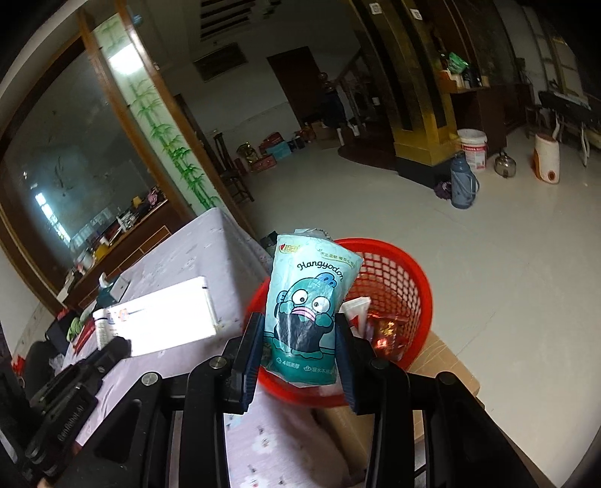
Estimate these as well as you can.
Estimate the camera's range to point column 308, row 108. Round it. -> ~4.0 m.
Where along the depth axis is point column 324, row 184, counting from the camera? Round it. -> ~2.4 m.
Point column 384, row 288 is how far from the camera? Round it. -> ~0.3 m.
What's the distance to point column 470, row 144 from the camera position? Round it. -> ~1.4 m.
